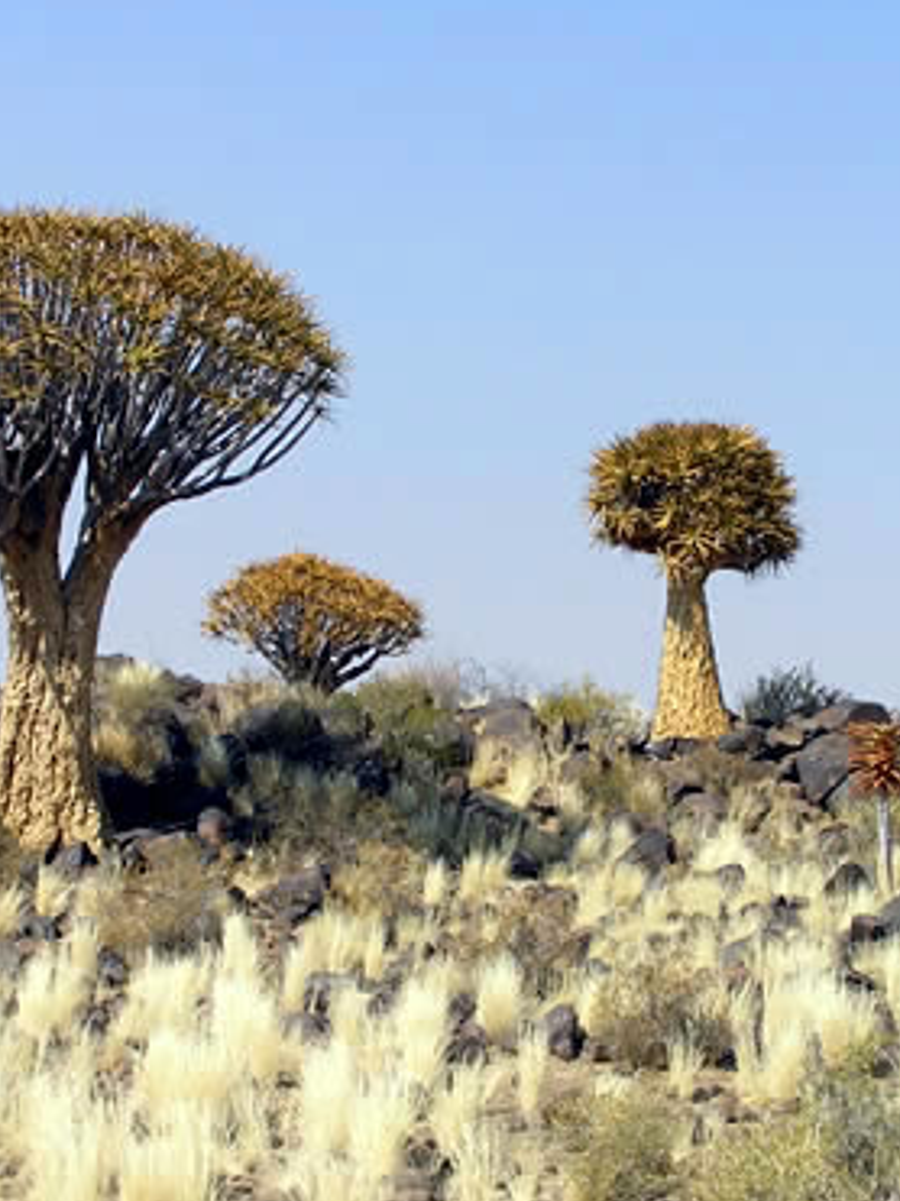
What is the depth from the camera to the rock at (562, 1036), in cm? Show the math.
Opposite edges: (565, 1003), (565, 1062)
Real size across the view ≈ 32.7 cm
Size in pixels = 1062 - 1003 = 59 px
Focal length ≈ 2260 px
Distance = focal length × real size / size in pixels = 2260 × 32.7 / 59 = 1252.6 cm
